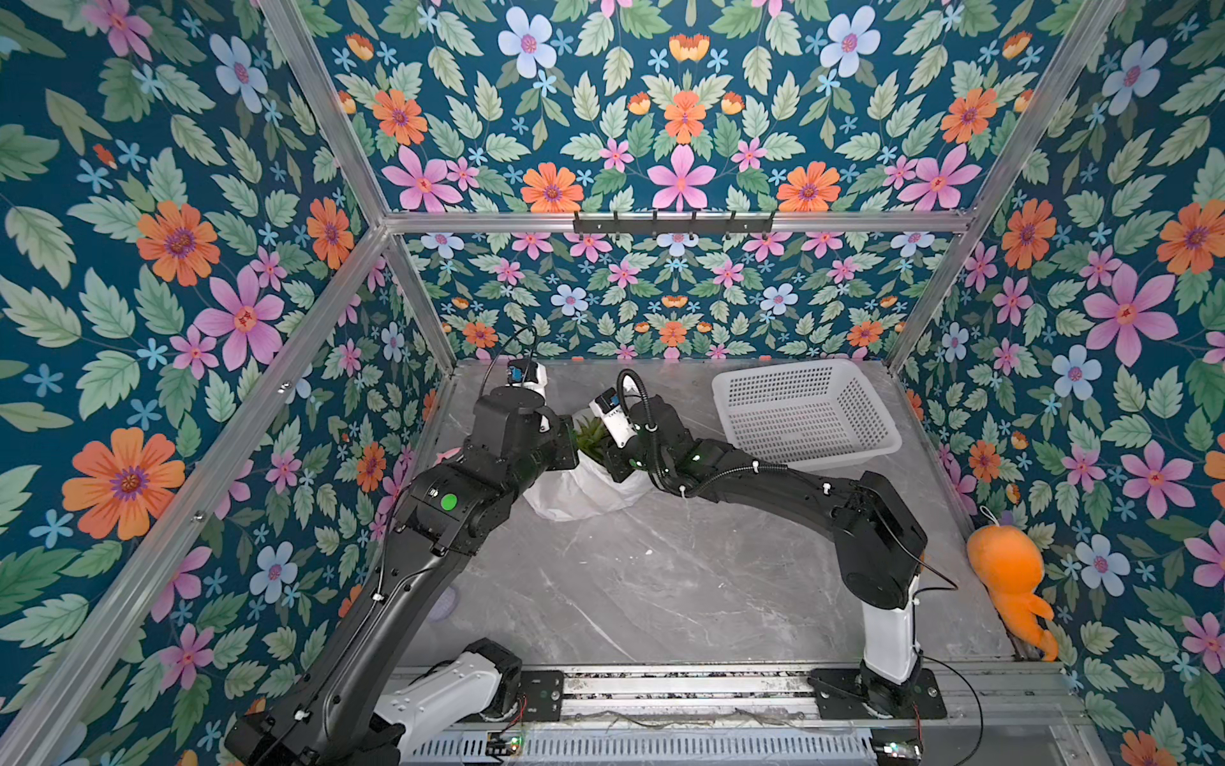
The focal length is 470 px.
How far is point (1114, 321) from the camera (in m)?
0.686
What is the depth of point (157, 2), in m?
0.546
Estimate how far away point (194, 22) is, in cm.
58.6
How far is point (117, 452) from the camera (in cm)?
50.1
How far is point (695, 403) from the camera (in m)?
1.159
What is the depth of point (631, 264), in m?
1.049
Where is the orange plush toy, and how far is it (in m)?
(1007, 562), 0.822 m
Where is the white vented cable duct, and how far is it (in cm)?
(797, 746), 71.2 cm
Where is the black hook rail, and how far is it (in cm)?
(734, 225), 93.1 cm
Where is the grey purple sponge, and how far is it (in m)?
(445, 605), 0.816 m
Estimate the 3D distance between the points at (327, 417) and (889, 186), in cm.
112.9
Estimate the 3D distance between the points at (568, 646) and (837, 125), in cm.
102.6
